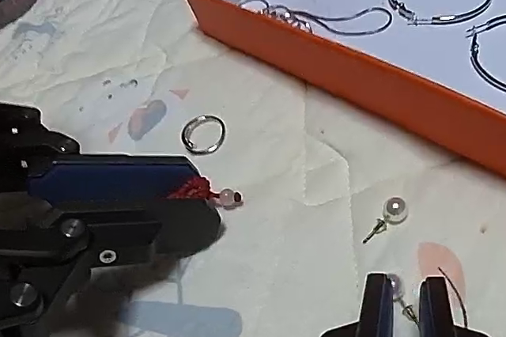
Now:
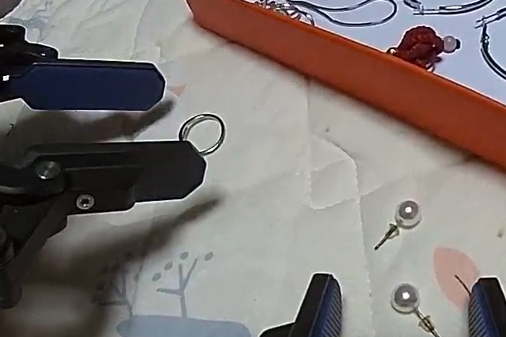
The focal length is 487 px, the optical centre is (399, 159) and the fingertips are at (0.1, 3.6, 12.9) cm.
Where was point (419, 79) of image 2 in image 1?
[411, 85]
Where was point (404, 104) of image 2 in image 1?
[396, 109]
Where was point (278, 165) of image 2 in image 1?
[274, 165]
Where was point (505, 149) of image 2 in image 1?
[492, 151]
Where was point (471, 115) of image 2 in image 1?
[460, 118]
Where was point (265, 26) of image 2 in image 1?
[266, 34]
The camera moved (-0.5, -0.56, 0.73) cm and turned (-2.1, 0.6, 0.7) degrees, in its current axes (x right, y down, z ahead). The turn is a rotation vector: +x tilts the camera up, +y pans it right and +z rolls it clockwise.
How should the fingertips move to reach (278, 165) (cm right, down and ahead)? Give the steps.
Same point in image 1: (274, 165)
Lens distortion: small
Corrected for the turn = (274, 165) rotated by (2.1, -0.6, -0.7) degrees = (269, 149)
Shift in y = 149 - 165 = -16 px
Pixels from centre = 149 - 159 = -10 px
Depth = (focal length × move down - pixels from centre × move ahead) / shift = (487 × (-0.56) - (-10) × 0.73) / (-16) = (-272.72 - (-7.3)) / (-16) = -265.42 / (-16) = 16.6 cm
Right of the camera = (x - centre x) × depth / focal length = (278 - 399) × 16.6 / 487 = -4.1 cm
Down from the camera = (y - centre y) × depth / focal length = (165 - 159) × 16.6 / 487 = 0.2 cm
From the fingertips = (right, down, depth) - fingertips = (-4.1, 0.2, 16.6) - (0.1, 3.6, 12.9) = (-4.2, -3.4, 3.7) cm
Between the fingers? no
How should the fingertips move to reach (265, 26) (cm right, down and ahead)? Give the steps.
Same point in image 1: (266, 34)
Lens distortion: too large to triangulate
Depth by eye ≈ 17.4 cm
Right of the camera ≈ -5.1 cm
Down from the camera ≈ -5.0 cm
From the fingertips = (right, down, depth) - fingertips = (-5.1, -5.0, 17.4) - (0.1, 3.6, 12.9) = (-5.2, -8.6, 4.5) cm
Between the fingers? no
